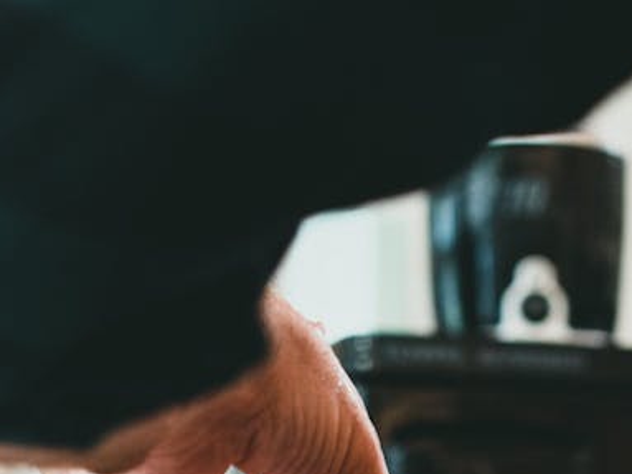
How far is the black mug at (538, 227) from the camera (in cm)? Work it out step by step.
Opposite edges: (527, 138), (527, 342)
Physical size ≈ 29.8 cm
Size in pixels = 342 − 138 = 204 px
Focal length ≈ 1790 px
Distance from the camera = focal length × physical size ÷ size in pixels = 1790 × 29.8 ÷ 204 = 261.5 cm
